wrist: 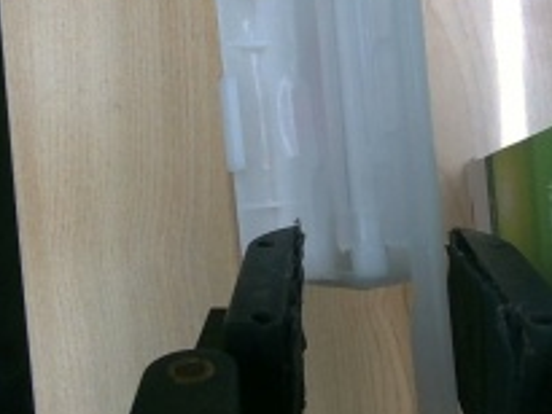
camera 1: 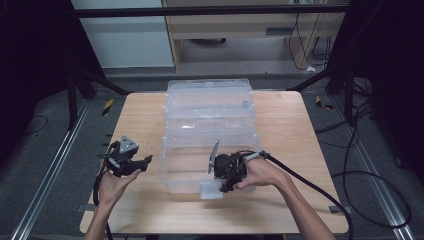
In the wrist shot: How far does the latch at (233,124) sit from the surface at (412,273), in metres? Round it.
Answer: 0.07 m
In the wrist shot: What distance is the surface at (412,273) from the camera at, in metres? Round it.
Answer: 0.07 m
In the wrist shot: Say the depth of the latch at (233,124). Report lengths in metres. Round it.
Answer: 0.13 m
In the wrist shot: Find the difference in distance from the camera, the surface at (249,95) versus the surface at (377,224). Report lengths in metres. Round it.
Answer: 0.05 m
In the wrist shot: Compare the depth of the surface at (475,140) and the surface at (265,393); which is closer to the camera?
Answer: the surface at (265,393)
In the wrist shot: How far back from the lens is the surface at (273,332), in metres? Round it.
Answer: 0.07 m
